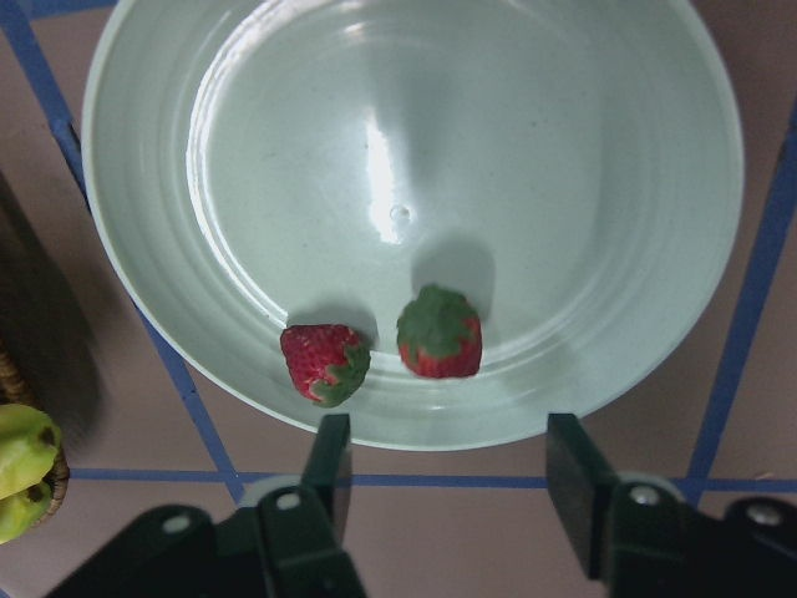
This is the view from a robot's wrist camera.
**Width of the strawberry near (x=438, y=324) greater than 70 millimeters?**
Nope.

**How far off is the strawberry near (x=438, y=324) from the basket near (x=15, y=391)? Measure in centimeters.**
16.9 centimeters.

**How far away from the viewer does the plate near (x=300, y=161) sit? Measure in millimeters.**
188 millimeters.

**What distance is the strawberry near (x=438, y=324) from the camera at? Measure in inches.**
8.0 inches.

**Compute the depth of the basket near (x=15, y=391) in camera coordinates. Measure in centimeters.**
22.8 centimeters.

